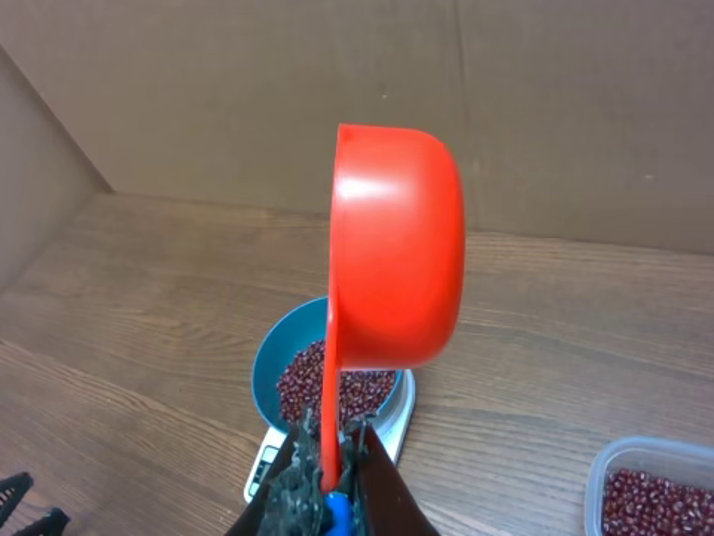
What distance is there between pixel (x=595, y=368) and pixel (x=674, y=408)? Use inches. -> around 3.1 in
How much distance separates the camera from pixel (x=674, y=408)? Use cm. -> around 48.6 cm
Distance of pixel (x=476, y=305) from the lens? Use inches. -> around 24.6 in
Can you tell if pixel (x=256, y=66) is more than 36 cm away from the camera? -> yes
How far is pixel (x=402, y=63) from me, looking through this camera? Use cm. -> around 54.7 cm
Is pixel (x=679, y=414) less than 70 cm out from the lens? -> yes
